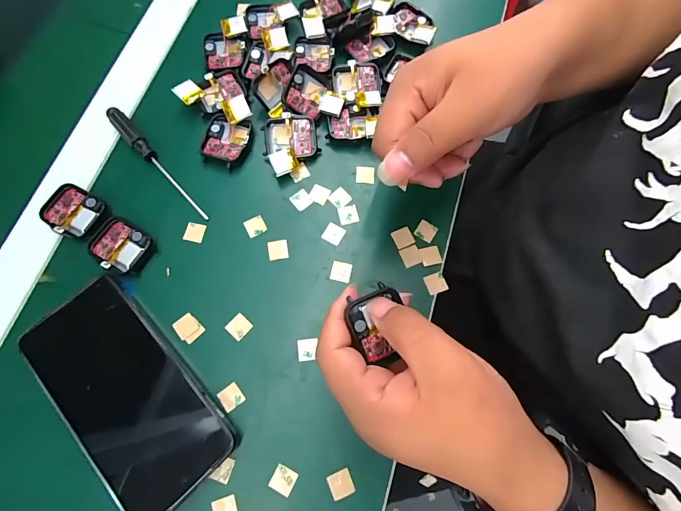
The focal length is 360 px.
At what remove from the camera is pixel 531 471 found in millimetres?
173

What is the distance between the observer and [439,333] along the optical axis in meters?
0.185

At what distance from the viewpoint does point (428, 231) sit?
0.954 feet

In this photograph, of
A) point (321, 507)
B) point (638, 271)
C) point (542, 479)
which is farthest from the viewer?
point (321, 507)

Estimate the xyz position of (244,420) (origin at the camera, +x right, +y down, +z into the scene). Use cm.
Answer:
(-6.7, 11.5, 25.0)

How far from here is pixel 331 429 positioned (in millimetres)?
249

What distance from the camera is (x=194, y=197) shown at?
0.972 feet

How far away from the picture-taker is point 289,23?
1.113 feet

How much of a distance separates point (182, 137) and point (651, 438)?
377mm

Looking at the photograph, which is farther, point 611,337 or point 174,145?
point 174,145

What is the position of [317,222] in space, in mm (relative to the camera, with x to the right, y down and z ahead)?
(-19, -27, 292)

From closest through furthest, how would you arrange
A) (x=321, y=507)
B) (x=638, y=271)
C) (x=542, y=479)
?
(x=542, y=479) → (x=638, y=271) → (x=321, y=507)

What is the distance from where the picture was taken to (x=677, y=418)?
0.547 feet

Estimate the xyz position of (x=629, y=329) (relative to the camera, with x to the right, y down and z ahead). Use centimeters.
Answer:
(16.4, 4.2, 20.3)

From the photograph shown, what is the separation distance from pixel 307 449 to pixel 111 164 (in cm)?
27.8

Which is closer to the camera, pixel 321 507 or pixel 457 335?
pixel 321 507

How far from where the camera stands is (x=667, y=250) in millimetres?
193

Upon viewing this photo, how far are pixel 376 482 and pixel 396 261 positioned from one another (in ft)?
0.513

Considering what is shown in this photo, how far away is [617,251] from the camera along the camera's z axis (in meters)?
0.224

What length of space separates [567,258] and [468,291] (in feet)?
0.307

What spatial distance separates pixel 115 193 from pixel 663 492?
0.403 meters

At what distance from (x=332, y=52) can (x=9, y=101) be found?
35.6 cm
